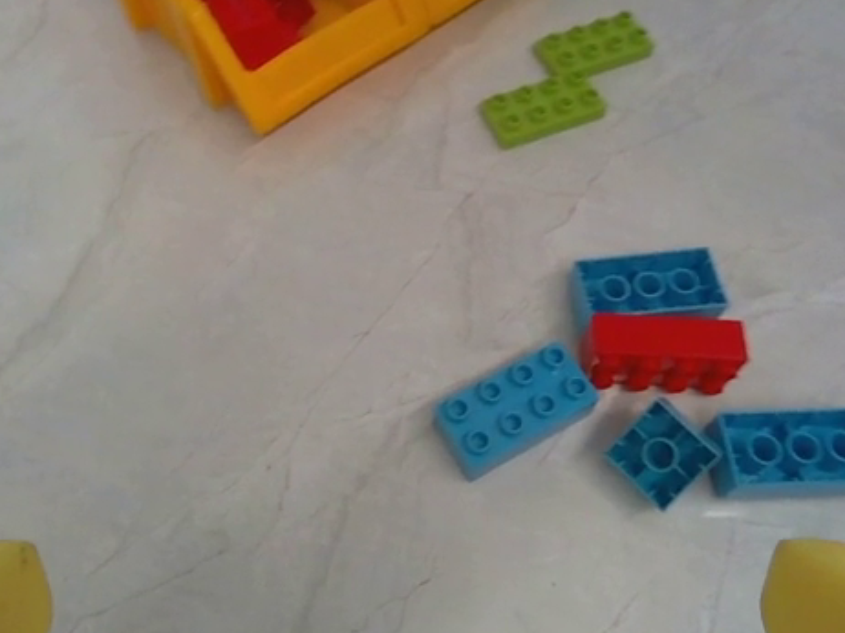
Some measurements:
How far does the hand have to reach forward to get level with the studs-up blue brick near <525, 401> in cm? Round it. About 18 centimeters.
how far do I still have to push forward to be even with the lime green brick near <522, 114>
I need it in cm. Round it. About 33 centimeters.
Lateral offset direction of the lime green brick near <522, 114> relative to the TCP: left or right? Right.
Lateral offset, tool tip to the studs-up blue brick near <525, 401> in cm? Round it. Right: 5 centimeters.
